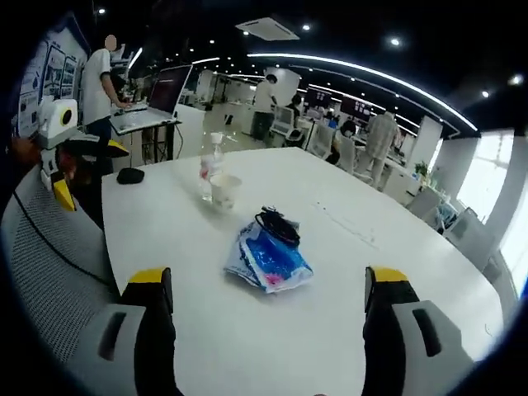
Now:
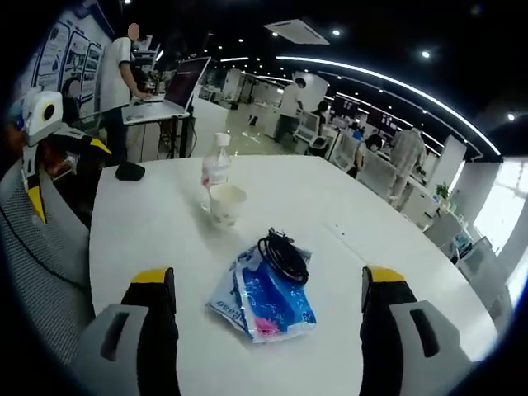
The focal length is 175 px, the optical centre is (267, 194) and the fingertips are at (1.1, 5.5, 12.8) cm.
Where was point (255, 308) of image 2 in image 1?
[262, 267]
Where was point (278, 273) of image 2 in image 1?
[276, 237]
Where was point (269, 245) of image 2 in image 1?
[264, 218]
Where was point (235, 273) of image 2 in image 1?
[240, 244]
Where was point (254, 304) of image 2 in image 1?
[261, 264]
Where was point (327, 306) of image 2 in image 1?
[322, 265]
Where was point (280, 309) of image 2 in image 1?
[282, 263]
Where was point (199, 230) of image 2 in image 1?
[203, 215]
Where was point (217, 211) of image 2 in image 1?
[218, 196]
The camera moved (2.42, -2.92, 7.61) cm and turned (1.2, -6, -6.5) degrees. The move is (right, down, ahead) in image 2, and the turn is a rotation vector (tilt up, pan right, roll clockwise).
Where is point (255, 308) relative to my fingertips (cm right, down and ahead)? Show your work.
Match in image 1: (262, 267)
Lens distortion: too large to triangulate
Depth ~ 21.2 cm
Right of the camera ~ -1.7 cm
Down from the camera ~ 16.3 cm
Offset = (right, down, depth) - fingertips = (-1.7, 16.3, 21.2) - (1.1, 5.5, 12.8) = (-2.8, 10.8, 8.4) cm
Between the fingers? no
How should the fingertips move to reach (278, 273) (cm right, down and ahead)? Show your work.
Match in image 1: (276, 237)
Lens distortion: too large to triangulate
Depth ~ 25.0 cm
Right of the camera ~ 1.7 cm
Down from the camera ~ 12.2 cm
Offset = (right, down, depth) - fingertips = (1.7, 12.2, 25.0) - (1.1, 5.5, 12.8) = (0.6, 6.7, 12.2) cm
Between the fingers? no
